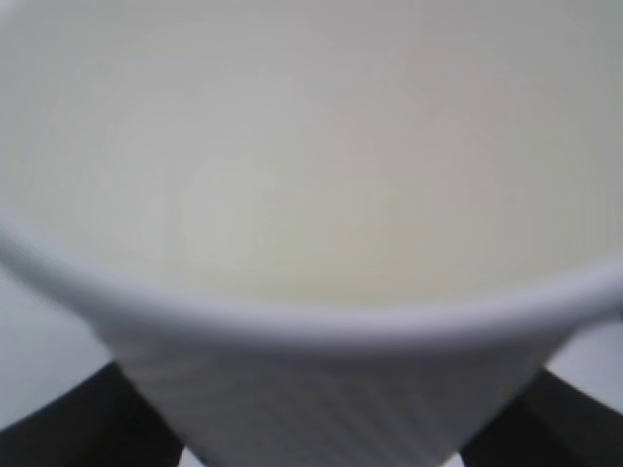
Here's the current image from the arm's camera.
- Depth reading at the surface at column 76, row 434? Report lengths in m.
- 0.067 metres.
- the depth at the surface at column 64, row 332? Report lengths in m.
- 0.379 metres.
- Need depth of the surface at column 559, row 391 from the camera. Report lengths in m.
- 0.076 metres.
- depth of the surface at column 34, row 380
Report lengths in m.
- 0.348 metres.
